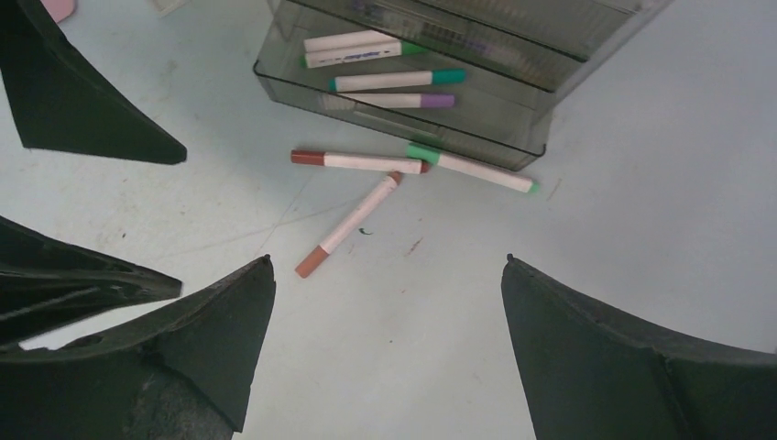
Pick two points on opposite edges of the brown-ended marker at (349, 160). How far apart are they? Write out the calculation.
Physical span ≈ 12.4 cm
Edge pixels: (290, 156), (429, 167)
Span in the image = √((429 − 290)² + (167 − 156)²) = 139 px
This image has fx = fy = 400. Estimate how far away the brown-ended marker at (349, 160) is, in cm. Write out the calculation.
Distance from the camera = focal length × physical span / span in the image = 400 × 12.4 / 139 = 35.7 cm
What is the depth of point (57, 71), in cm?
18.5
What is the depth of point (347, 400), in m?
0.333
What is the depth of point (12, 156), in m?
0.350
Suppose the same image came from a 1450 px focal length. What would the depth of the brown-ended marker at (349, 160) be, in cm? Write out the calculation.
Distance from the camera = focal length × physical span / span in the image = 1450 × 12.4 / 139 = 129.4 cm
